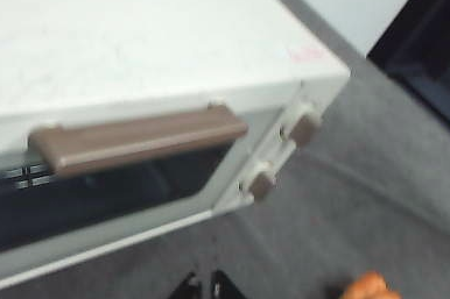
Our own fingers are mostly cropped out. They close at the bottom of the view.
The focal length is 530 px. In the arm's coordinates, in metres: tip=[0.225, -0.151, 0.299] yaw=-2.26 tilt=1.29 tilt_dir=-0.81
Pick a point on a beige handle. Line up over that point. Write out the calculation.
Beige handle: pixel (72, 151)
Where the gripper would land: below the picture
Gap right in the picture: about -0.041 m
Gap up in the picture: about 0.128 m
Picture right, in the arm's axes = (cos(yaw), sin(yaw)) = (cos(-2.26), sin(-2.26)) = (-0.636, -0.772)
Picture up, in the arm's axes = (-sin(yaw), cos(yaw)) = (0.772, -0.636)
Move = gap right * picture right + gap up * picture up = -0.041 * (-0.636, -0.772) + 0.128 * (0.772, -0.636) = (0.125, -0.050) m
Target = tip + move = (0.225, -0.151) + (0.125, -0.050) = (0.350, -0.201) m
Distance to move = sqrt(0.125^2 + (-0.050)^2) = 0.135 m
Lined up before the move (within 0.02 m)? 0.135 >= 0.02, so no
